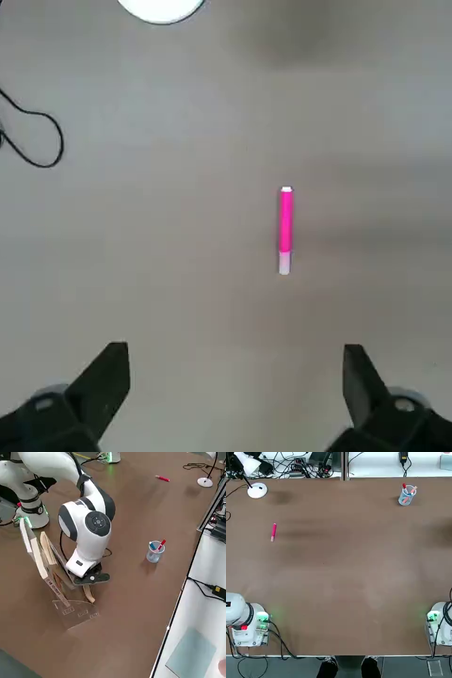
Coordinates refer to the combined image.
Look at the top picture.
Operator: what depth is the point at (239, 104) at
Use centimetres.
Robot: 51.1 cm
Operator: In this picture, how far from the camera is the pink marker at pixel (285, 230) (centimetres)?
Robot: 53.6 cm
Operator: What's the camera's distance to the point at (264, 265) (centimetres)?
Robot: 56.0 cm
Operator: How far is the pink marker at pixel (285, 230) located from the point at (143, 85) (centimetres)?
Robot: 28.5 cm
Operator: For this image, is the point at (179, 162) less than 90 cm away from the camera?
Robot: yes
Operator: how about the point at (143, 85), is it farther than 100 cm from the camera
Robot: no
